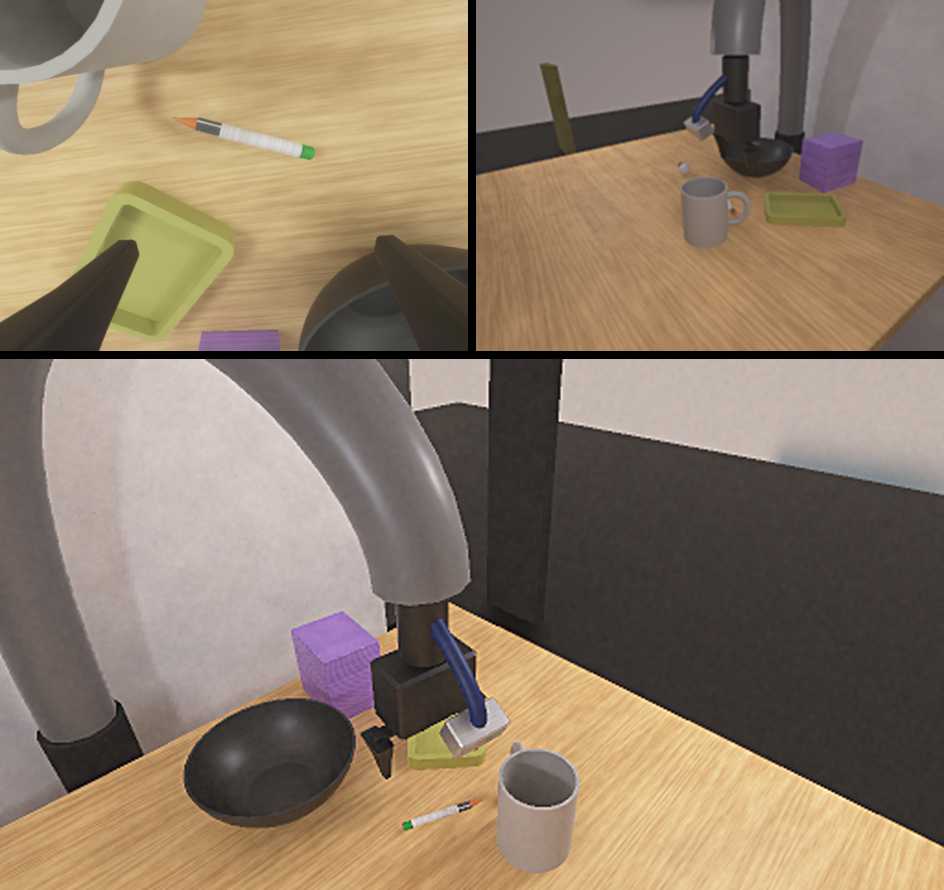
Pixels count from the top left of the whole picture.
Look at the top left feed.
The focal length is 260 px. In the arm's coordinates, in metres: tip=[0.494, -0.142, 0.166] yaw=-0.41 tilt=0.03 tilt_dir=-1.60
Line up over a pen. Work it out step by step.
Pen: pixel (248, 136)
Going straight down, the gripper lands at: (254, 158)
Error right in the picture ≈ -0.003 m
Error up in the picture ≈ 0.016 m
Picture right, in the arm's axes = (cos(yaw), sin(yaw)) = (cos(-0.41), sin(-0.41)) = (0.917, -0.399)
Picture up, in the arm's axes = (-sin(yaw), cos(yaw)) = (0.399, 0.917)
Move = error right · picture right + error up · picture up = -0.003 · (0.917, -0.399) + 0.016 · (0.399, 0.917) = (0.004, 0.016) m
Goal = tip + move = (0.494, -0.142) + (0.004, 0.016) = (0.498, -0.126) m
Length of the move = √(0.004² + 0.016²) = 0.016 m
Already lined up (within 0.02 m)? 0.016 < 0.02, so yes
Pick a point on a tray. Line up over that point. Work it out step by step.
Tray: pixel (163, 256)
Going straight down, the gripper lands at: (254, 158)
Error right in the picture ≈ -0.071 m
Error up in the picture ≈ -0.080 m
Picture right, in the arm's axes = (cos(yaw), sin(yaw)) = (cos(-0.41), sin(-0.41)) = (0.917, -0.399)
Picture up, in the arm's axes = (-sin(yaw), cos(yaw)) = (0.399, 0.917)
Move = error right · picture right + error up · picture up = -0.071 · (0.917, -0.399) + (-0.080) · (0.399, 0.917) = (-0.097, -0.045) m
Goal = tip + move = (0.494, -0.142) + (-0.097, -0.045) = (0.397, -0.187) m
Length of the move = √((-0.097)² + (-0.045)²) = 0.107 m
Already lined up (within 0.02 m)? 0.107 ≥ 0.02, so no
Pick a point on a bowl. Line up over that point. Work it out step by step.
Bowl: pixel (384, 315)
Going straight down, the gripper lands at: (254, 158)
Error right in the picture ≈ 0.114 m
Error up in the picture ≈ -0.155 m
Picture right, in the arm's axes = (cos(yaw), sin(yaw)) = (cos(-0.41), sin(-0.41)) = (0.917, -0.399)
Picture up, in the arm's axes = (-sin(yaw), cos(yaw)) = (0.399, 0.917)
Move = error right · picture right + error up · picture up = 0.114 · (0.917, -0.399) + (-0.155) · (0.399, 0.917) = (0.043, -0.188) m
Goal = tip + move = (0.494, -0.142) + (0.043, -0.188) = (0.537, -0.330) m
Length of the move = √(0.043² + (-0.188)²) = 0.193 m
Already lined up (within 0.02 m)? 0.193 ≥ 0.02, so no
